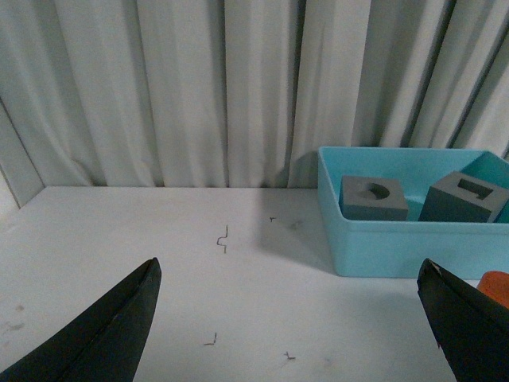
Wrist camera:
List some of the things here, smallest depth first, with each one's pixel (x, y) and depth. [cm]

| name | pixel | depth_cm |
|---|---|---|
| orange object | [494, 284] | 33.1 |
| dark gray block | [361, 198] | 46.9 |
| dark gray block | [457, 196] | 47.3 |

